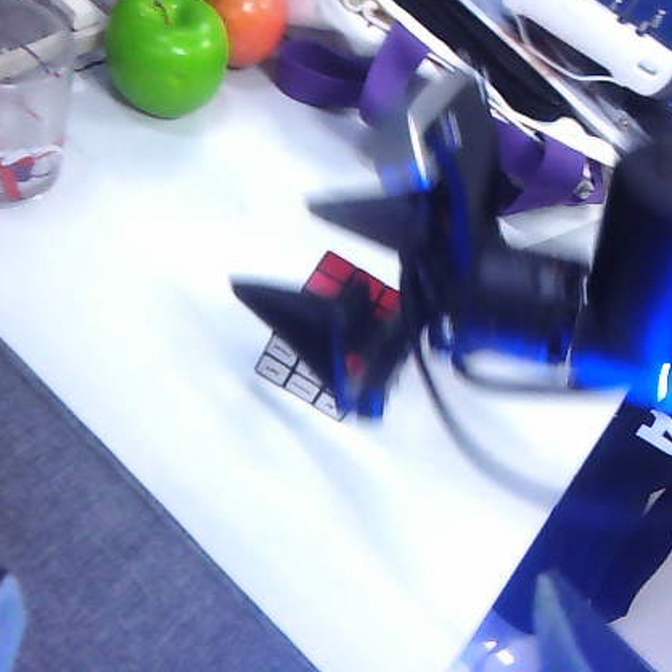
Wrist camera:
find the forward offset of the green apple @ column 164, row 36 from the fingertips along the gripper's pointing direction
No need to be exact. 16 in
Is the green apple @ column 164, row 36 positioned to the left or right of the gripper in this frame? left
